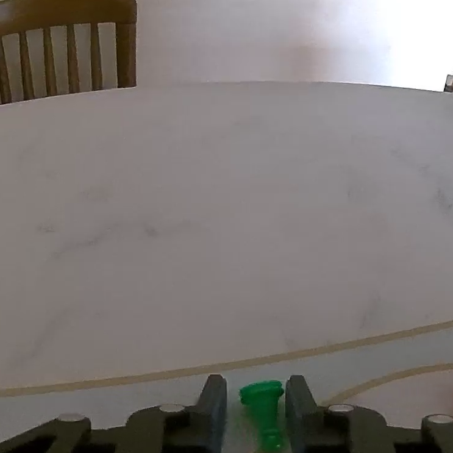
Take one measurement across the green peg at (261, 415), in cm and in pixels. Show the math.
Actual size ≈ 2.4 cm
Edge pixels: (261, 382), (261, 449)
Size in pixels = 449 - 382 = 67 px
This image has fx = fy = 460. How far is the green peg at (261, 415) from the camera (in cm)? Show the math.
Depth = focal length * actual size / size in pixels = 460 * 2.4 / 67 = 16.5 cm
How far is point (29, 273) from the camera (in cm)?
20.8
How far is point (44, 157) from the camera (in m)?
0.284
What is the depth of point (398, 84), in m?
1.105
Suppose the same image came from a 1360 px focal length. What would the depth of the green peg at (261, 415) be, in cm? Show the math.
Depth = focal length * actual size / size in pixels = 1360 * 2.4 / 67 = 48.7 cm
